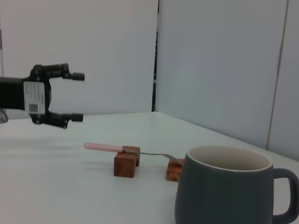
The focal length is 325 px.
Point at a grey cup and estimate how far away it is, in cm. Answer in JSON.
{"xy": [221, 204], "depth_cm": 27.9}
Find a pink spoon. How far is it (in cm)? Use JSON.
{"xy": [109, 146], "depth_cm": 48.9}
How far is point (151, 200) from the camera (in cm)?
40.3
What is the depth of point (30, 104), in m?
0.491
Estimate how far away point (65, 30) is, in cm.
79.4
